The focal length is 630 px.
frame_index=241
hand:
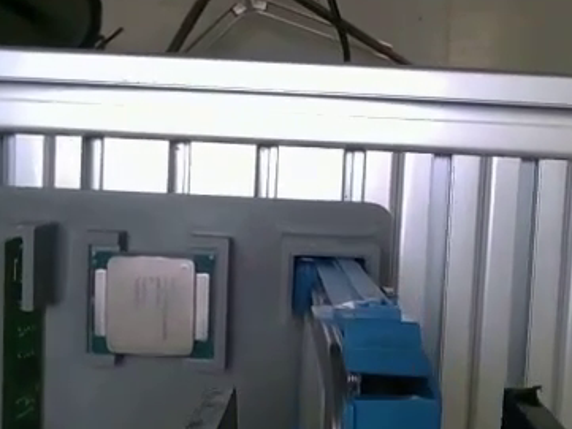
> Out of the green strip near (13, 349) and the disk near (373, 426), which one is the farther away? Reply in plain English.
The green strip lies farther out.
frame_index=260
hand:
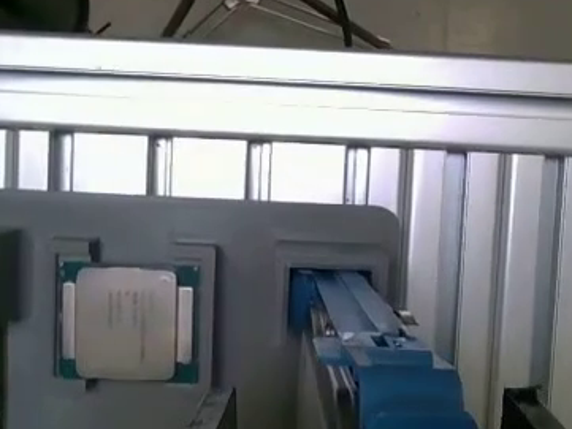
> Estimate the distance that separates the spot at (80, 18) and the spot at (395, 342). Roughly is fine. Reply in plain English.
I'd say 1.00 m.
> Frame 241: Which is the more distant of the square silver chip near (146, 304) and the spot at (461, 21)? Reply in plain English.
The spot at (461, 21) is further away.
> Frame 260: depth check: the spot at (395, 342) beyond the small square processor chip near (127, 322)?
no
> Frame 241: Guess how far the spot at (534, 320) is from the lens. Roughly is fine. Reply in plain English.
The camera is 0.29 m from the spot at (534, 320).
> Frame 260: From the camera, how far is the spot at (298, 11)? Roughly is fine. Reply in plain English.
The depth is 1.03 m.
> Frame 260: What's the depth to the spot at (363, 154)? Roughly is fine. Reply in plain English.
Depth: 0.26 m.
